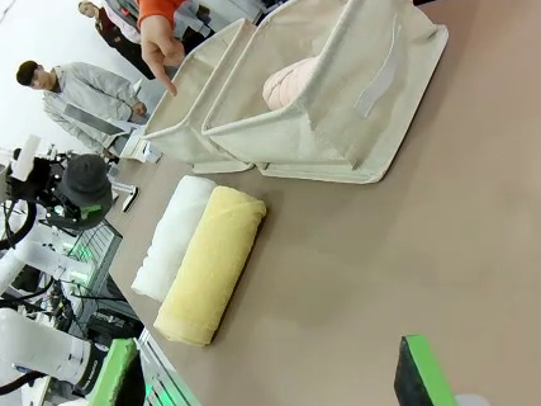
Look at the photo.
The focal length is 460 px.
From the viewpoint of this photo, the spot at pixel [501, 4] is forty-four centimetres away.
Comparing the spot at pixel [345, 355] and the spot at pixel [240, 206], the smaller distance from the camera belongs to the spot at pixel [345, 355].
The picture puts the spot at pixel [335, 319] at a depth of forty-three centimetres.
